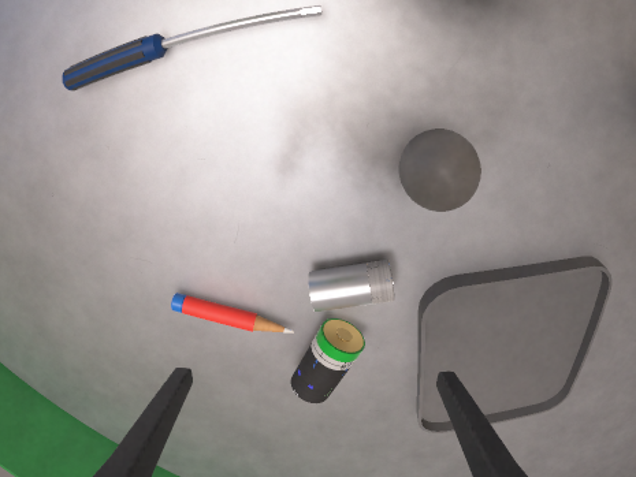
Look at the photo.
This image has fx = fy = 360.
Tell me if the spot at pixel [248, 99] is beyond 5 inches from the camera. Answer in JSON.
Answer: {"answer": true}
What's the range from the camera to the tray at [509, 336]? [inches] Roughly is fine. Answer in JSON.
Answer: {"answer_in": 10}
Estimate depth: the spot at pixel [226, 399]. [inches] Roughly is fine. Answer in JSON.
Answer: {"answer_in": 12}
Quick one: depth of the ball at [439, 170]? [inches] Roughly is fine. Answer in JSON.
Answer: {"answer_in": 6}
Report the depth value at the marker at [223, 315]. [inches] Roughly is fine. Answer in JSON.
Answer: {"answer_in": 10}
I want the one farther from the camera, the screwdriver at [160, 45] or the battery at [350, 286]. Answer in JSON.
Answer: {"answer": "battery"}
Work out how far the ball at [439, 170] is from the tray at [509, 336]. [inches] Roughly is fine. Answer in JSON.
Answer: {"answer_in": 7}
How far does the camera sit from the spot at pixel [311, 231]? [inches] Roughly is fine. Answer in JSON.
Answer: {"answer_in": 9}
